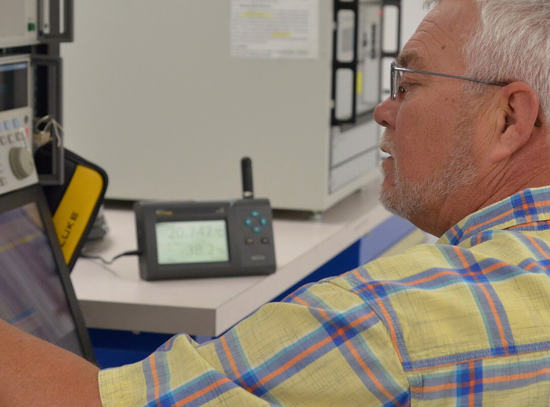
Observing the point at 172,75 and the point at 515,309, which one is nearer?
the point at 515,309

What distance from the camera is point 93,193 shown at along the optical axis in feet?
5.69

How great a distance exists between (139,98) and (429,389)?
5.68ft

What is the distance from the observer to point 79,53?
99.2 inches

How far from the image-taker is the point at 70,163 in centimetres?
176

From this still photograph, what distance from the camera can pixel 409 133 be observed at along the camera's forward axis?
1229mm

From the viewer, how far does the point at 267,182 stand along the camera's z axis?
98.7 inches

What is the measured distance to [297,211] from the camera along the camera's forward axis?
103 inches

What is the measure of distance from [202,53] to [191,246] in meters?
0.62

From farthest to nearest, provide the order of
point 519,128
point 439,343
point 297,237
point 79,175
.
point 297,237 → point 79,175 → point 519,128 → point 439,343

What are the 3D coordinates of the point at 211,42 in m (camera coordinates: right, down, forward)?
(-0.15, -0.38, 2.46)

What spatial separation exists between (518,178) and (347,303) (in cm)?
34

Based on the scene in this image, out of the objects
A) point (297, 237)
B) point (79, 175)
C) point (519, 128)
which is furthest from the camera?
point (297, 237)

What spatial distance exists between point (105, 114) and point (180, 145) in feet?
0.66

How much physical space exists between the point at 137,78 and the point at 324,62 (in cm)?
46

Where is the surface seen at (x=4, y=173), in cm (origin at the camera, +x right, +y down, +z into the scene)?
(-41, -5, 158)

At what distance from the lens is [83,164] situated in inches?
68.7

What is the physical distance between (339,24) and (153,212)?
2.45 feet

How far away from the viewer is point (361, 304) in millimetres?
918

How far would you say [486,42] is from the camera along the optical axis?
3.81ft

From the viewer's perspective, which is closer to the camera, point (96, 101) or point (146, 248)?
point (146, 248)

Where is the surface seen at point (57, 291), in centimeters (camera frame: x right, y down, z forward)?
(-35, 14, 168)

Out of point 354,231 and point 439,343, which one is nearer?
point 439,343
